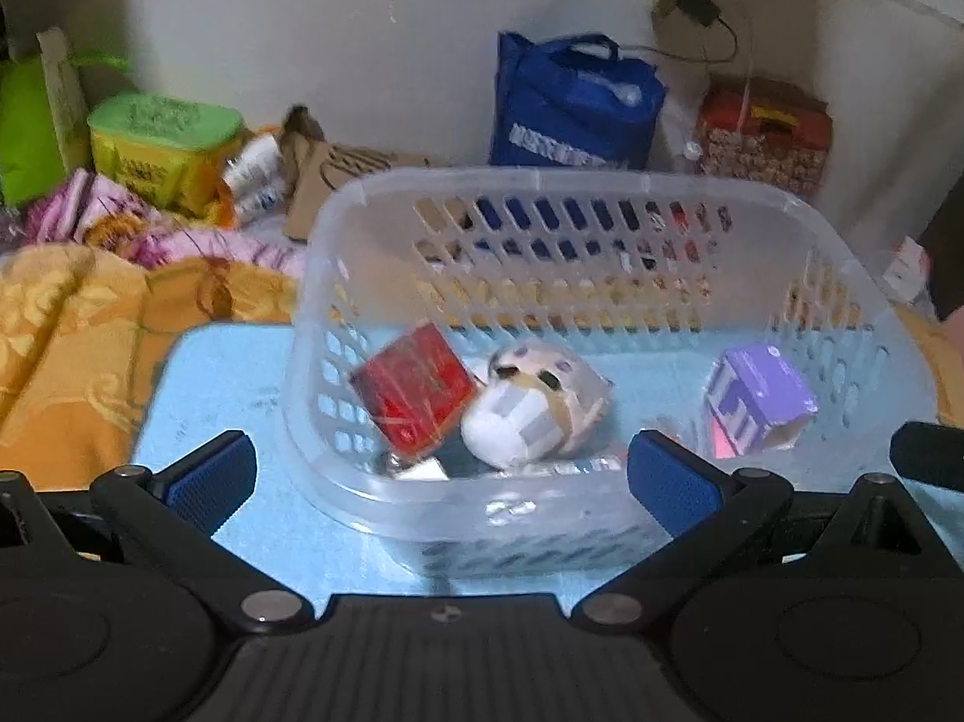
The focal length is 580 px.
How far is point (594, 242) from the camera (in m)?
0.325
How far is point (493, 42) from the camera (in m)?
0.871
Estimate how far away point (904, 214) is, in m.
0.972
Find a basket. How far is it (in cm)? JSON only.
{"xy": [648, 274], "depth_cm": 34.0}
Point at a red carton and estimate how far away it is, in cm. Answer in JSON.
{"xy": [412, 389], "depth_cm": 26.3}
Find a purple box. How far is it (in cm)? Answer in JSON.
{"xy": [760, 399], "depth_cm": 25.5}
